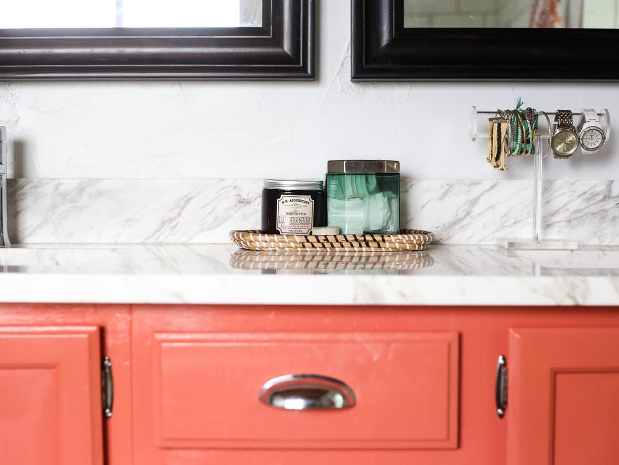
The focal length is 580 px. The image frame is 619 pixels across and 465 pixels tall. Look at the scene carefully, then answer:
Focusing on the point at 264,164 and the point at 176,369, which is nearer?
the point at 176,369

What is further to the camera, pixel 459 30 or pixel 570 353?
pixel 459 30

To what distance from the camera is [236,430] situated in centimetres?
64

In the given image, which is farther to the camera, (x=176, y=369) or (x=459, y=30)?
(x=459, y=30)

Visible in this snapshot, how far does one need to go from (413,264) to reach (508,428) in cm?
22

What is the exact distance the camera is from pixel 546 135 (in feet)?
3.37

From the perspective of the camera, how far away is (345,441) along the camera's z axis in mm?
644

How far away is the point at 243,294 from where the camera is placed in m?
0.63

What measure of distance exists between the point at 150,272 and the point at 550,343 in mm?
448

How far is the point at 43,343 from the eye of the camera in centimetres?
64

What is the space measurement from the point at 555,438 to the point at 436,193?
54 cm

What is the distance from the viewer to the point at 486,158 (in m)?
1.05

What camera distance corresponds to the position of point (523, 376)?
24.9 inches

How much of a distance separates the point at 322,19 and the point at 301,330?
0.67 m

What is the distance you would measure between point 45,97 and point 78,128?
0.08 m

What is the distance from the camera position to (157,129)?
110cm

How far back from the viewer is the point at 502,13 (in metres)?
1.06

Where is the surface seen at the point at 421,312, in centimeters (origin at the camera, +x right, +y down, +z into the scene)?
(12, 9, 65)

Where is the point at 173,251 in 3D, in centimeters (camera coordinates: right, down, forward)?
(-22, 3, 94)

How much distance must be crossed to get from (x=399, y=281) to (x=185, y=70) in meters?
0.64

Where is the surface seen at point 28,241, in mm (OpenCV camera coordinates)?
(-527, 17, 1095)
